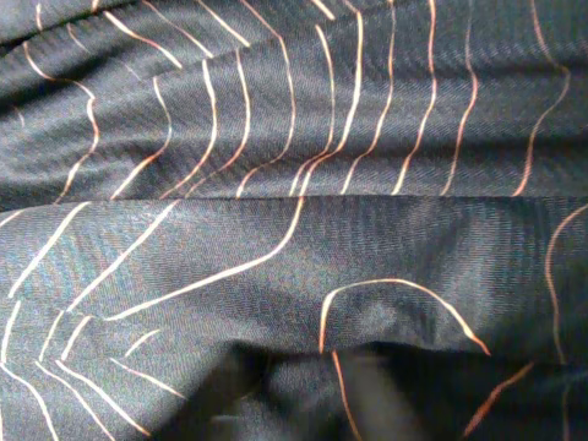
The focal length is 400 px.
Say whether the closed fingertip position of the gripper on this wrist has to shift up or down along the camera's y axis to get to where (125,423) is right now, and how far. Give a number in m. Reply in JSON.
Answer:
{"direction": "down", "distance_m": 0.018}

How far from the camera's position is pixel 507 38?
7.7cm

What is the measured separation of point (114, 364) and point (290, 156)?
68 mm

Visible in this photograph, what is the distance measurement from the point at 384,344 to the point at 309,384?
0.061 feet

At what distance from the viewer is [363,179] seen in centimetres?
7.8

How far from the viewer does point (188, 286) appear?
8.3 cm

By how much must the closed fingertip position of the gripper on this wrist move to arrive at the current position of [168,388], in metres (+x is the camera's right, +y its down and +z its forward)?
(-0.032, 0.008, 0.003)

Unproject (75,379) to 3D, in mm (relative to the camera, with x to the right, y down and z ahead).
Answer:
(-56, 41, 102)

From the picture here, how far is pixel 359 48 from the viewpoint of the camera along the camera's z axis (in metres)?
0.08

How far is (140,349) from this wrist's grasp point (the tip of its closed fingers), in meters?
0.04

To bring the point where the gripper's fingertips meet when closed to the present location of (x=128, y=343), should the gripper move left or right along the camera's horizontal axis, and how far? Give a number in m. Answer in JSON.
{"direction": "left", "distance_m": 0.041}

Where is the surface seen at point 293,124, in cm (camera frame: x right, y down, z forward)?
(0.0, -2.0, 8.2)

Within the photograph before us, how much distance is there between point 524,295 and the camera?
75 mm

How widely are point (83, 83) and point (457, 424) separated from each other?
109 millimetres

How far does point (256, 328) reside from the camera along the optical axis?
8.2 cm

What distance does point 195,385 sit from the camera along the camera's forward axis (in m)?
0.10

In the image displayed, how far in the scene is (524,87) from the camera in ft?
0.25

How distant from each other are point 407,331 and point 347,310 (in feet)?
0.04

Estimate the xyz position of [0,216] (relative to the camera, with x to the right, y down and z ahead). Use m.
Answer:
(-0.063, -0.001, 0.086)

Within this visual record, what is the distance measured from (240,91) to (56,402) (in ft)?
0.30

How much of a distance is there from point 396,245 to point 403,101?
2.9 cm

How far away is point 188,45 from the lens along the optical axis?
8.8 centimetres
